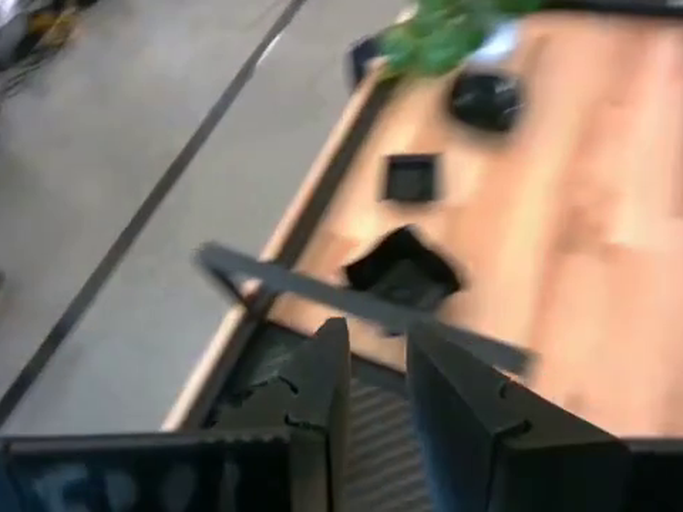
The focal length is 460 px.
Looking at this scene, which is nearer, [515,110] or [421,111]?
[515,110]

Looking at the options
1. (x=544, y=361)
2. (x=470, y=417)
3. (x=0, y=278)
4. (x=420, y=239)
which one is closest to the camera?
(x=470, y=417)

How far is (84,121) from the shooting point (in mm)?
2146

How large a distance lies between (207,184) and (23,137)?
1.130m

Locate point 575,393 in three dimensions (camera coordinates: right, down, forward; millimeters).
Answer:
(186, 109, 363)

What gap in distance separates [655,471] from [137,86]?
252.6 centimetres

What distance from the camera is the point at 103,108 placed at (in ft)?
7.110

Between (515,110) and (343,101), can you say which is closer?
(515,110)

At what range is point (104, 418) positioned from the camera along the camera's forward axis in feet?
4.489

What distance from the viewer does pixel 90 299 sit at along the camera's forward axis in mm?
1612

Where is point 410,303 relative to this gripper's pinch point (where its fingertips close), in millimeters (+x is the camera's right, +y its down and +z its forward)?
(54, 24, 317)

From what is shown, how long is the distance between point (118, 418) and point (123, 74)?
5.618ft

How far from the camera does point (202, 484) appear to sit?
36 mm

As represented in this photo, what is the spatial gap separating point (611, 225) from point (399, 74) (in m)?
0.302

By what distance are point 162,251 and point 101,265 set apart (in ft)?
0.802

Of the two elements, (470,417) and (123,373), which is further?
(123,373)

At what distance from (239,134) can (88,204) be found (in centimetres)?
67.7

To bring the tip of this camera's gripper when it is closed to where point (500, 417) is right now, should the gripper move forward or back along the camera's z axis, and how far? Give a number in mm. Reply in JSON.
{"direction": "back", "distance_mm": 46}

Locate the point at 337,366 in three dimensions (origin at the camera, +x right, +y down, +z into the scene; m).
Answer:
(-0.001, 0.019, 0.079)

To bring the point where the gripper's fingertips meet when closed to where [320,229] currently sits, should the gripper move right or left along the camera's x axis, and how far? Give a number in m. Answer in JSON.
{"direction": "left", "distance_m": 0.032}

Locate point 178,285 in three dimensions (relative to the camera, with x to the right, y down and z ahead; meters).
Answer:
(-0.551, 0.099, 1.555)

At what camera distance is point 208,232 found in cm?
164.3

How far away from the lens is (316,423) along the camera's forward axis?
6.0cm

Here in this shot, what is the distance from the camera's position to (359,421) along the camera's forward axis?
0.385 meters

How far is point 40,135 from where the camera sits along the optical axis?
216.5 centimetres

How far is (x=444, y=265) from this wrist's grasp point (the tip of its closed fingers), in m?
0.312

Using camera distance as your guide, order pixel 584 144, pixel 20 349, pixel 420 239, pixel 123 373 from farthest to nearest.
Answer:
pixel 20 349, pixel 123 373, pixel 584 144, pixel 420 239
